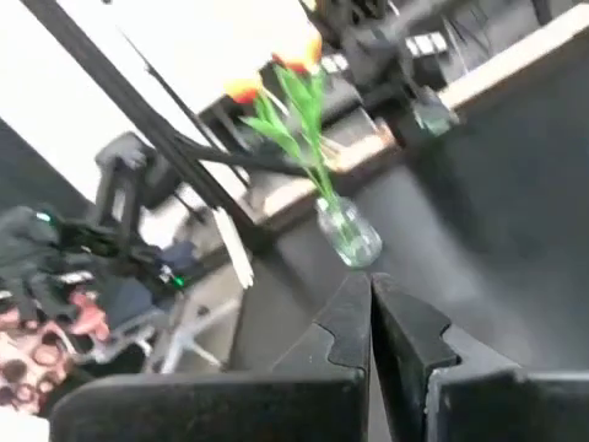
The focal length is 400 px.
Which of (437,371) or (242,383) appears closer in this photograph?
(242,383)

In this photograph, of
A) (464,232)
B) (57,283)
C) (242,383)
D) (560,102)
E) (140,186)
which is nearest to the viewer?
(242,383)

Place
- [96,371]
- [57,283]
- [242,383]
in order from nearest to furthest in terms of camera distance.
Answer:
[242,383] < [57,283] < [96,371]

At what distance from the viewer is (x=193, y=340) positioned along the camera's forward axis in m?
2.086

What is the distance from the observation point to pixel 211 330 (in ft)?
6.780

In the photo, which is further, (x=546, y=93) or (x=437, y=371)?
(x=546, y=93)

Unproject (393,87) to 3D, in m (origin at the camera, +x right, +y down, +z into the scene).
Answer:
(0.158, -0.211, 0.618)

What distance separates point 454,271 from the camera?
0.432m

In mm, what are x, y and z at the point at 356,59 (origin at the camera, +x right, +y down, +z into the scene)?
(71, -183, 446)

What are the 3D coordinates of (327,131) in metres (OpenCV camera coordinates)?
(0.087, -0.229, 1.023)

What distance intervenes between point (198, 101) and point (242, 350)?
9.571ft

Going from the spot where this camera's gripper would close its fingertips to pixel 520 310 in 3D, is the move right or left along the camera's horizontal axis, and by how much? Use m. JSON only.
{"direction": "right", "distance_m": 0.187}

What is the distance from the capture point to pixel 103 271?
0.800 metres

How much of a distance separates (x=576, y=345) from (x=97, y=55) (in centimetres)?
71.2

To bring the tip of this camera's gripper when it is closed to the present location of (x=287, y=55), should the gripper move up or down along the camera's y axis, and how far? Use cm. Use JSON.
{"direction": "up", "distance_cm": 19.8}

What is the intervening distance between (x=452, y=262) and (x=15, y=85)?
3119mm

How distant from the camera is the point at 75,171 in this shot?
111.60 inches

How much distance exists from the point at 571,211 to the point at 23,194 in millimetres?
2518

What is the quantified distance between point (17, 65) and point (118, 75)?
2755 mm

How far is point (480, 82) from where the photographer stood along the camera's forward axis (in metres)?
0.723

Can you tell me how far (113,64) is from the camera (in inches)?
25.37

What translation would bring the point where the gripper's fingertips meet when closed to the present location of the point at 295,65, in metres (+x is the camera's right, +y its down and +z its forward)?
(-0.021, -0.188, 0.328)

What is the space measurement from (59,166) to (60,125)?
497mm

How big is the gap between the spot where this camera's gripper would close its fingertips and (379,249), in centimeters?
45.5

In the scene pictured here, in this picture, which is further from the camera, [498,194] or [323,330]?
[498,194]

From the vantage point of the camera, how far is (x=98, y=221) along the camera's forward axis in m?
0.830

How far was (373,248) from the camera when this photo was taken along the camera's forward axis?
546 millimetres
